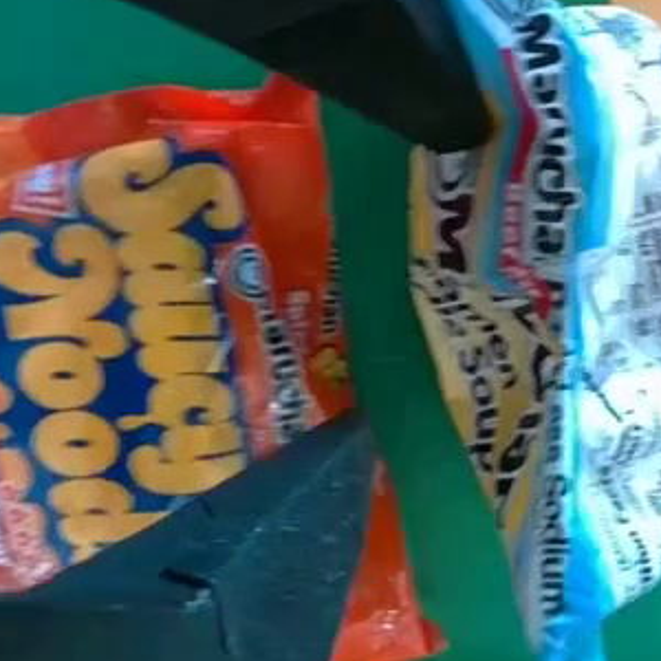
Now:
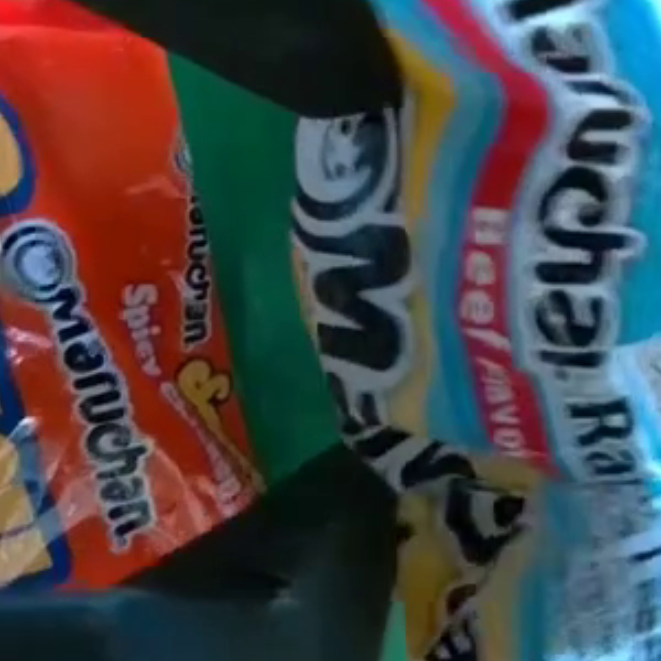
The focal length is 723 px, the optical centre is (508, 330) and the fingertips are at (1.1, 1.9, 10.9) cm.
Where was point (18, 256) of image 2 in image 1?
[239, 267]
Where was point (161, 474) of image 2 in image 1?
[314, 420]
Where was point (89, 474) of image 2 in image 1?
[274, 416]
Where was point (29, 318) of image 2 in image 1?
[245, 307]
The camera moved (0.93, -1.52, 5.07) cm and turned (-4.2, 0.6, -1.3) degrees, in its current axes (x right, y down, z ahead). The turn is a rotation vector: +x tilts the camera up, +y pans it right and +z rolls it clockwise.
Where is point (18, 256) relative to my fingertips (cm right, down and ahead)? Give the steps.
Same point in image 1: (239, 267)
Lens distortion: small
Corrected for the turn = (239, 267) rotated by (4.2, -0.6, 1.3) degrees = (230, 207)
Shift in x = 230 − 18 = 212 px
Pixels from centre = 230 − 508 = -278 px
Depth = (focal length × move right − pixels from centre × move ahead) ÷ shift = (723 × 0.93 − (-278) × 5.07) ÷ 212 = (672.39 − (-1409.46)) ÷ 212 = 2081.85 ÷ 212 = 9.8 cm
Right of the camera = (x − centre x) × depth ÷ focal length = (18 − 508) × 9.8 ÷ 723 = -6.6 cm
Down from the camera = (y − centre y) × depth ÷ focal length = (256 − 330) × 9.8 ÷ 723 = -1.0 cm
From the fingertips = (right, down, depth) − fingertips = (-6.6, -1.0, 9.8) − (1.1, 1.9, 10.9) = (-7.7, -2.9, -1.1) cm
Would closing now pinch that exact spot? no
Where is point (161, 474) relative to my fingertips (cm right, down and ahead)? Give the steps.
Same point in image 1: (314, 420)
Lens distortion: small
Corrected for the turn = (314, 420) rotated by (4.2, -0.6, 1.3) degrees = (306, 362)
Shift in x = 306 − 161 = 145 px
Pixels from centre = 306 − 508 = -202 px
Depth = (focal length × move right − pixels from centre × move ahead) ÷ shift = (723 × 0.93 − (-202) × 5.07) ÷ 145 = (672.39 − (-1024.14)) ÷ 145 = 1696.53 ÷ 145 = 11.7 cm
Right of the camera = (x − centre x) × depth ÷ focal length = (161 − 508) × 11.7 ÷ 723 = -5.6 cm
Down from the camera = (y − centre y) × depth ÷ focal length = (474 − 330) × 11.7 ÷ 723 = 2.3 cm
From the fingertips = (right, down, depth) − fingertips = (-5.6, 2.3, 11.7) − (1.1, 1.9, 10.9) = (-6.7, 0.4, 0.8) cm
Would closing now pinch that exact spot? no
